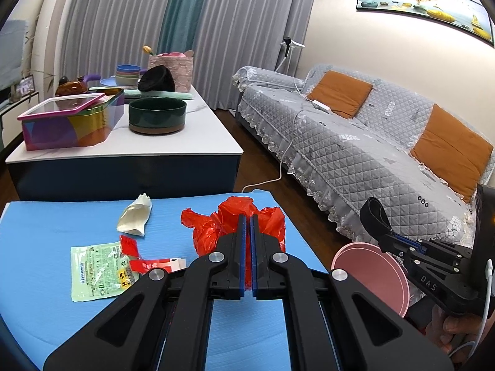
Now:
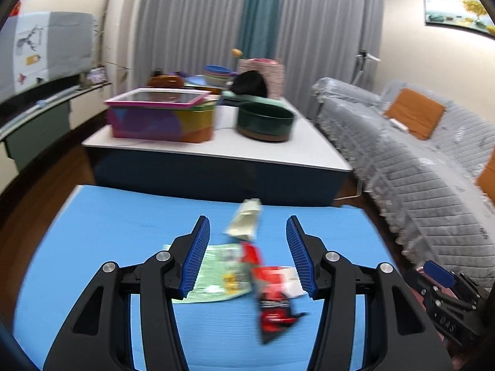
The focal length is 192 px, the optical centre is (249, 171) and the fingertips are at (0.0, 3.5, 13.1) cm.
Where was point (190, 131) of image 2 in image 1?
[84, 135]
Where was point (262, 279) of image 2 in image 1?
[138, 272]
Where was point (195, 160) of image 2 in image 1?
[91, 162]
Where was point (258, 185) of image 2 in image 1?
[153, 179]
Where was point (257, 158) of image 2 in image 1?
[146, 152]
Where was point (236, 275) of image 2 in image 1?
[126, 270]
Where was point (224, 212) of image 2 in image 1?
[121, 210]
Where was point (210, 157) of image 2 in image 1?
[103, 157]
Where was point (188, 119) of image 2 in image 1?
[80, 123]
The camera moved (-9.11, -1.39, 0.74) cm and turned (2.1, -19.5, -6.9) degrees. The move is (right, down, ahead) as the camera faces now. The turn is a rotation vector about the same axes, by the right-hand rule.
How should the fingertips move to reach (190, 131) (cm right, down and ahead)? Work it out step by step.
In image 1: (84, 135)
Lens distortion: too large to triangulate
Estimated depth ≈ 34.9 cm
Right of the camera ≈ -11.1 cm
Down from the camera ≈ -7.6 cm
From the fingertips = (right, down, depth) − fingertips = (-11.1, -7.6, 34.9) − (0.0, 3.5, 13.1) = (-11.1, -11.1, 21.8) cm
Would closing now pinch that exact spot? no
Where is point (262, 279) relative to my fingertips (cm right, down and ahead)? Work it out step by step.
In image 1: (138, 272)
Lens distortion: too large to triangulate
Estimated depth ≈ 19.7 cm
Right of the camera ≈ 1.5 cm
Down from the camera ≈ 12.4 cm
From the fingertips = (right, down, depth) − fingertips = (1.5, 12.4, 19.7) − (0.0, 3.5, 13.1) = (1.5, 8.9, 6.6) cm
Would closing now pinch that exact spot? no
